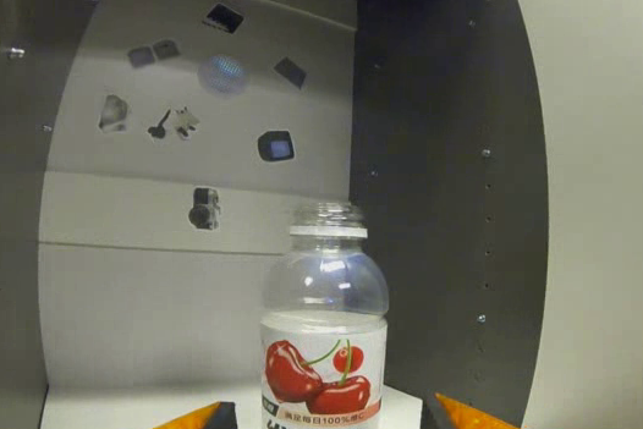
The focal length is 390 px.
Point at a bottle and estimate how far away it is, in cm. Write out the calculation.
Location: (325, 287)
Edges: (263, 356), (383, 362)
Span in pixels = √((383 − 263)² + (362 − 356)²) = 120 px
True span ≈ 5.7 cm
Distance = focal length × true span / span in pixels = 390 × 5.7 / 120 = 18.5 cm
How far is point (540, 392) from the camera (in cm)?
23.9
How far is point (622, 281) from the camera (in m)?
0.20
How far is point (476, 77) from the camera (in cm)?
32.9
